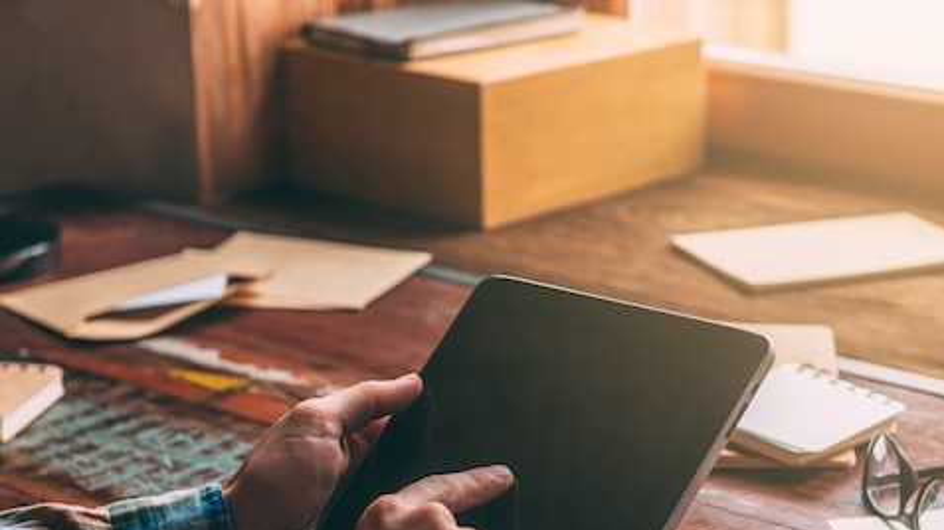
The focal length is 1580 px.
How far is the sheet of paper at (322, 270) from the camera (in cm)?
180.0
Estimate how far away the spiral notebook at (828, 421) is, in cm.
133.2
